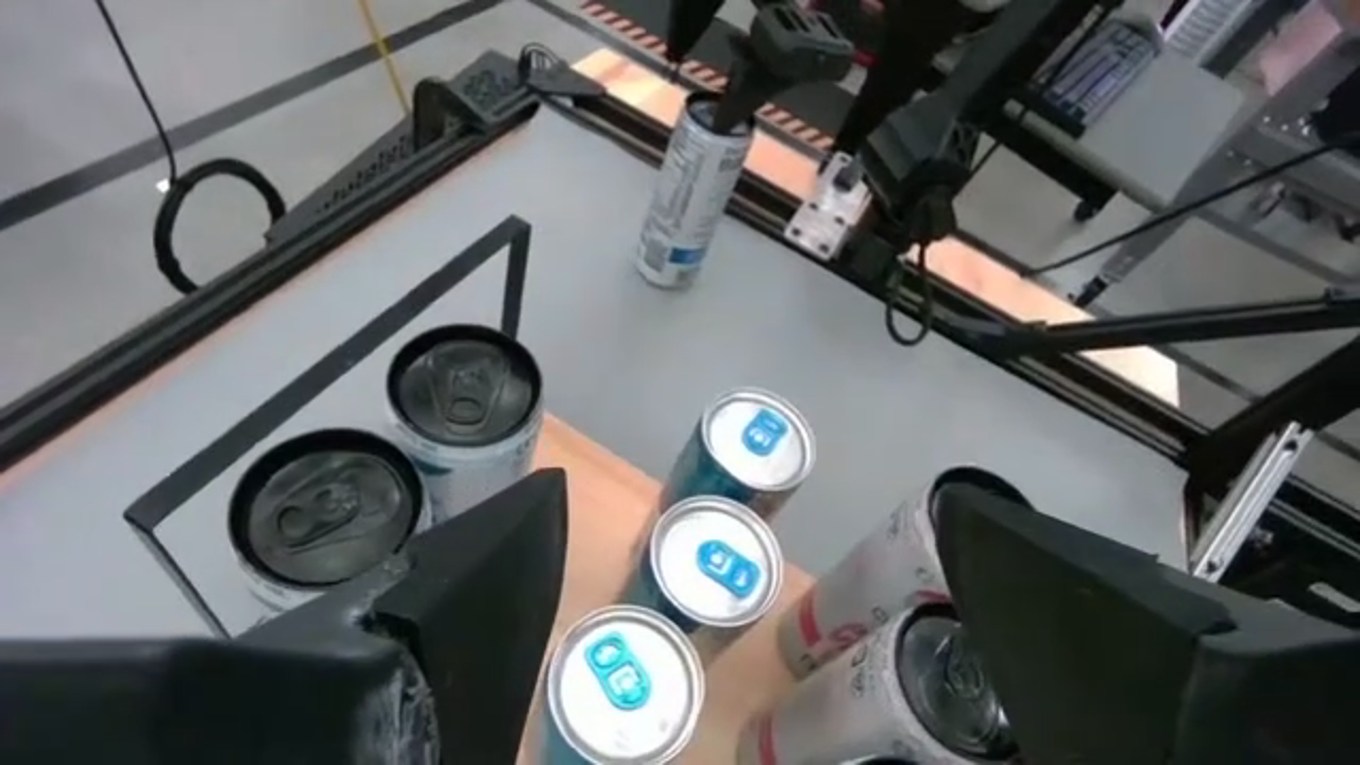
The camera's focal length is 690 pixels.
- Width of the silver-grey can at (x=706, y=156) please. (in millimetres)
- 55 mm
- What depth would a depth sensor at the camera report for the pale can at (x=885, y=576), in millimetres?
- 302 mm
